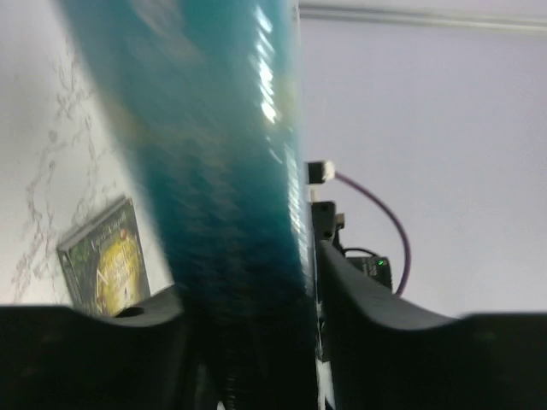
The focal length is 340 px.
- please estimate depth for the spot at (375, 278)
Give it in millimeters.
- Approximately 350 millimetres
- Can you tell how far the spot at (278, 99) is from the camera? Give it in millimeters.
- Approximately 62 millimetres
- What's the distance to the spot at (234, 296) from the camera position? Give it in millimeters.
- Approximately 75 millimetres
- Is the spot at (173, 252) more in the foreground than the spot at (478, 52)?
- Yes
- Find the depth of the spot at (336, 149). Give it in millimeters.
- Approximately 806 millimetres
